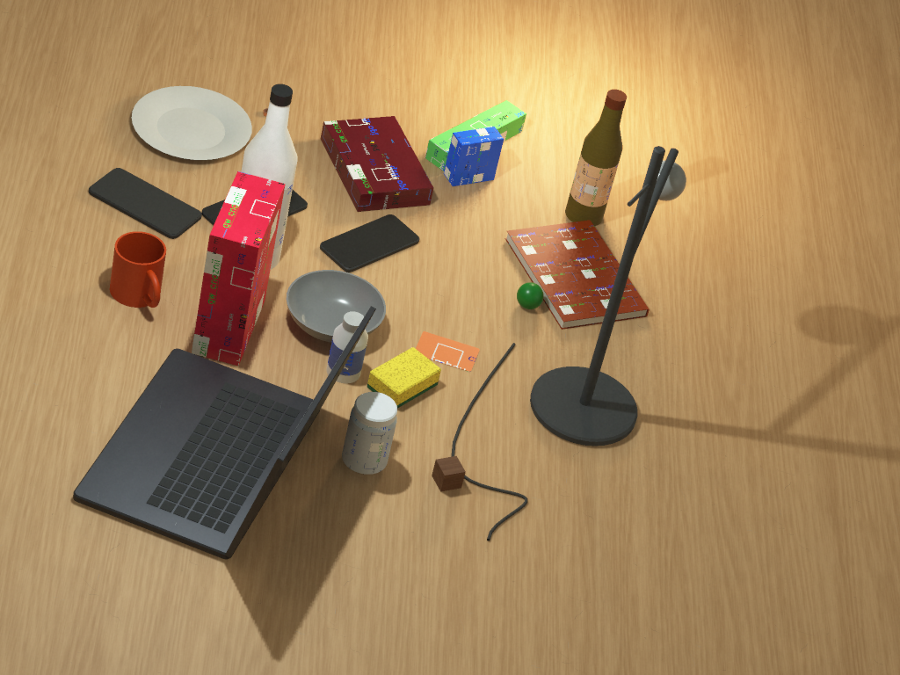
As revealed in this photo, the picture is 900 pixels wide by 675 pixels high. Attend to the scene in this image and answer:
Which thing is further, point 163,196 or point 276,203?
point 163,196

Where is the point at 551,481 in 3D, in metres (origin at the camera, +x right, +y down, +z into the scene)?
(0.139, 0.197, 3.481)

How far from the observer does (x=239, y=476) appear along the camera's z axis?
11.025 ft

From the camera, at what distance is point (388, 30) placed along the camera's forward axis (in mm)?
4216

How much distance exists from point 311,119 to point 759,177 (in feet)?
2.392

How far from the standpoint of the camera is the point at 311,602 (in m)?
3.235

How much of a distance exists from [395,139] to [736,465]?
77.8 cm

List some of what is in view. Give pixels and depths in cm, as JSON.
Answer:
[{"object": "box", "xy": [376, 163], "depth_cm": 388.2}, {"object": "phone", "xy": [145, 203], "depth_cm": 375.4}]

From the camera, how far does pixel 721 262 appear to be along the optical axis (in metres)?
3.912

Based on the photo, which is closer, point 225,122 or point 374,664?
point 374,664

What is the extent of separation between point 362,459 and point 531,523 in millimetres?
243

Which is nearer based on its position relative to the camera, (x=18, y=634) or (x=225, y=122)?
(x=18, y=634)

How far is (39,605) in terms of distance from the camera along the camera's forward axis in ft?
10.333

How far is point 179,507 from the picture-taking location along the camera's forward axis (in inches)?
129.88

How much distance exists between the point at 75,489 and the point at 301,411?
345 mm

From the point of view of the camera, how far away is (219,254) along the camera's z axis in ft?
11.214

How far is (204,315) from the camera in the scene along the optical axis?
3.492 metres

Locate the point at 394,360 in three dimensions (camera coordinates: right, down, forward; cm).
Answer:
(-7.8, 3.3, 355.9)
